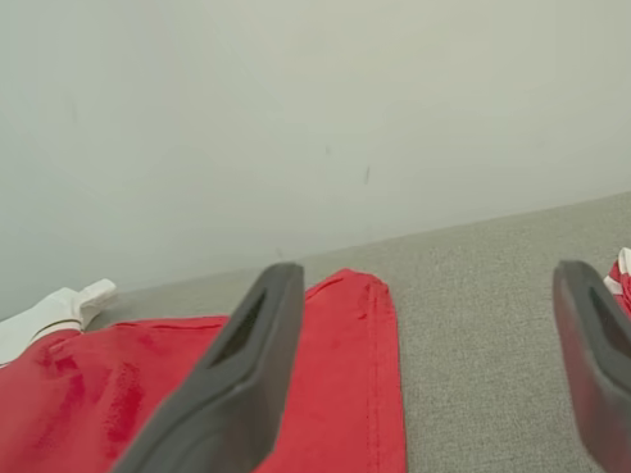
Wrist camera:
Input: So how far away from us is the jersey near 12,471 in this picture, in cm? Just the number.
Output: 33.4
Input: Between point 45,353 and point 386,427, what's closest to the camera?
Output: point 386,427
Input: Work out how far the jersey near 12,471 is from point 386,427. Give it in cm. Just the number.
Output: 18.3
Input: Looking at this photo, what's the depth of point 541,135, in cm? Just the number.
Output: 58.1
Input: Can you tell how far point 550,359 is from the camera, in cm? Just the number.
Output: 29.5
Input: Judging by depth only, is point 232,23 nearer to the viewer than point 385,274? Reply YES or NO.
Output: NO.
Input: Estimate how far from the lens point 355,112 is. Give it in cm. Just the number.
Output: 60.3
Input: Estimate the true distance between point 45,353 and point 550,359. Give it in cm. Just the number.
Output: 29.6
